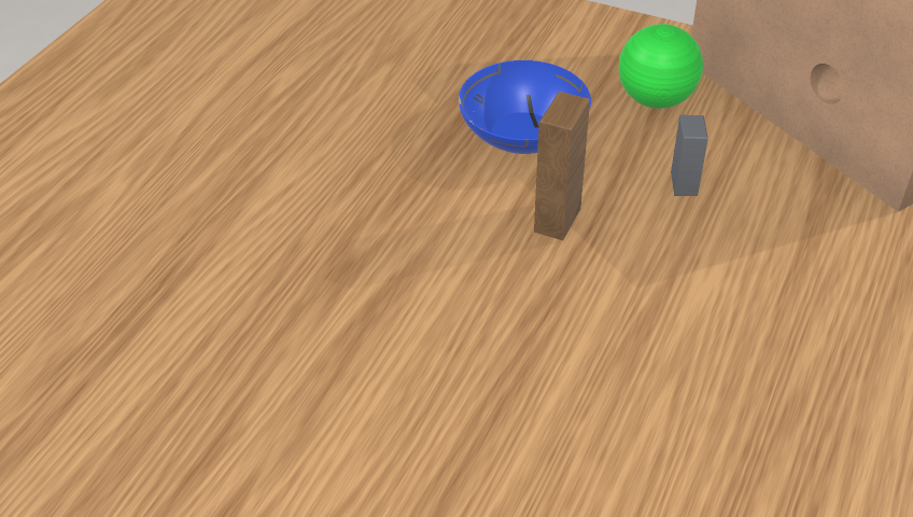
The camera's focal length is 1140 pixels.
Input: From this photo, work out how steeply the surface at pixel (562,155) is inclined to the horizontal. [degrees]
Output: 90 deg.
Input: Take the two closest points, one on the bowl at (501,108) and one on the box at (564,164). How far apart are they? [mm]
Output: 26 mm.
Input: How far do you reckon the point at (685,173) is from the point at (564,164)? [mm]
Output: 107 mm.
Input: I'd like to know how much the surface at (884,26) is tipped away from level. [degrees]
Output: 90 deg.
